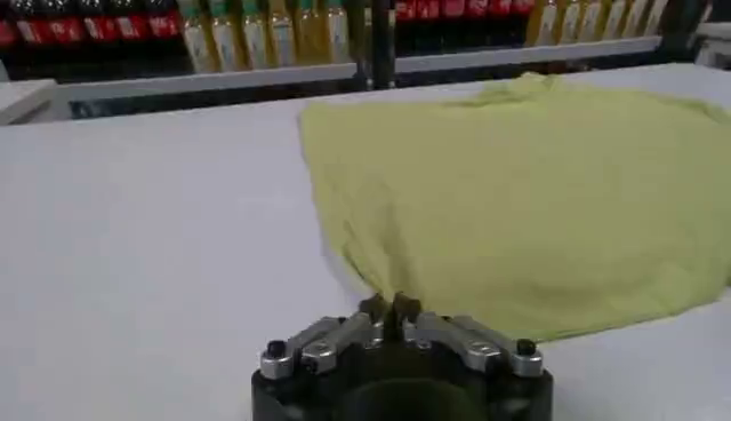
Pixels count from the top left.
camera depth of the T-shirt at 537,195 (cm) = 33.6
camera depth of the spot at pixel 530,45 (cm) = 115.1
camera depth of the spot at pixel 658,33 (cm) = 120.5
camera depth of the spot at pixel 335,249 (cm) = 27.9
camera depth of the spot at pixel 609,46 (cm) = 116.3
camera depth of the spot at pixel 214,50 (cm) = 97.6
